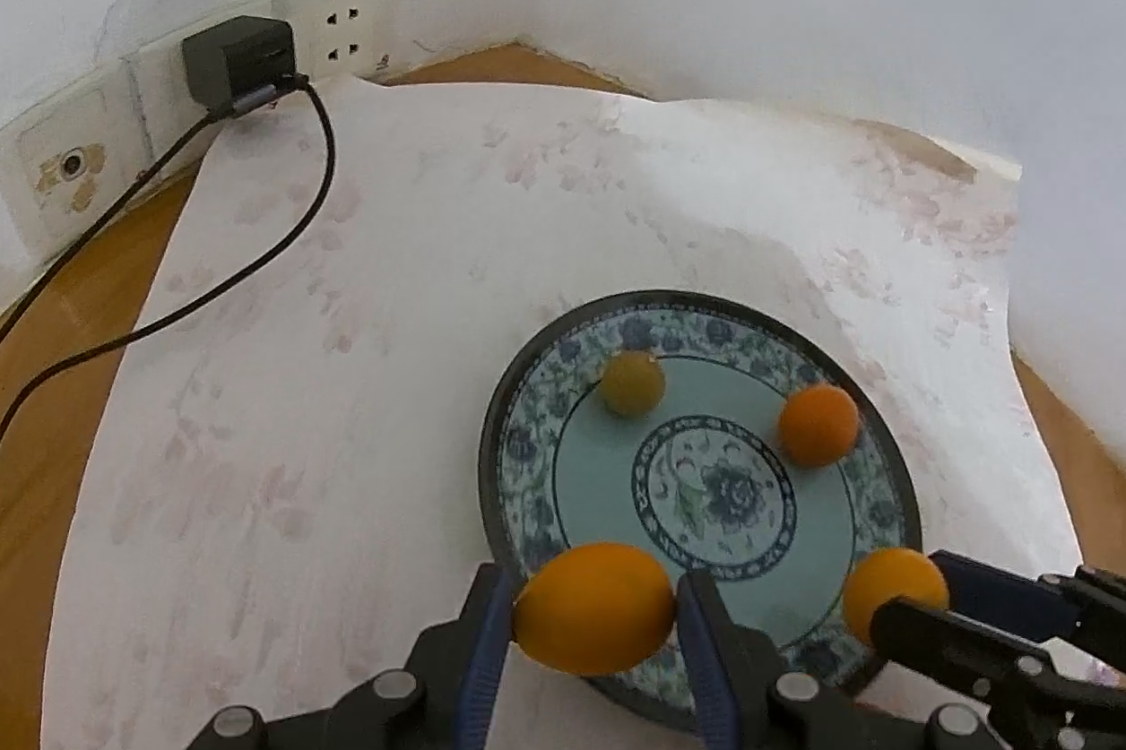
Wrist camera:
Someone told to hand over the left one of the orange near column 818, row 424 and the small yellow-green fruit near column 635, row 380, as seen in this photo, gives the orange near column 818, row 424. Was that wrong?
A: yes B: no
A
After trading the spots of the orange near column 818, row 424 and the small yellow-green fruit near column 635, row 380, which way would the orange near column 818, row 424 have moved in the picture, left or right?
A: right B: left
B
